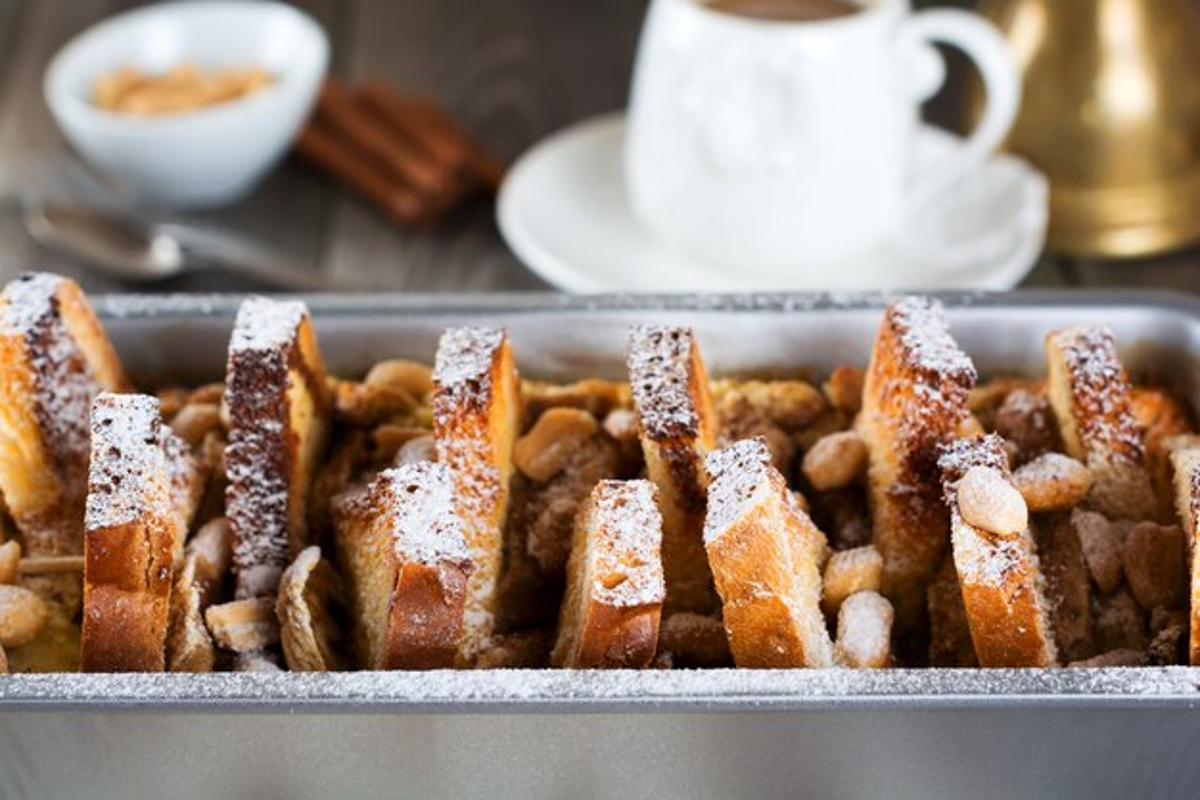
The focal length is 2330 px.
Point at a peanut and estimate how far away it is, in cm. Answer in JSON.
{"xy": [784, 401], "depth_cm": 44.1}
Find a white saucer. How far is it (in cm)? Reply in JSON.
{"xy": [623, 256], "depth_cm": 57.5}
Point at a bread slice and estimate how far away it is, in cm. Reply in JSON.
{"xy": [478, 455], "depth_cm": 41.0}
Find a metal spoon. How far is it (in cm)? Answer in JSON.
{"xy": [154, 248], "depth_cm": 58.6}
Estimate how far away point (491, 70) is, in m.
0.699
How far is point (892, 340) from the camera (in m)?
0.419
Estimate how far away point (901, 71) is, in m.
0.553
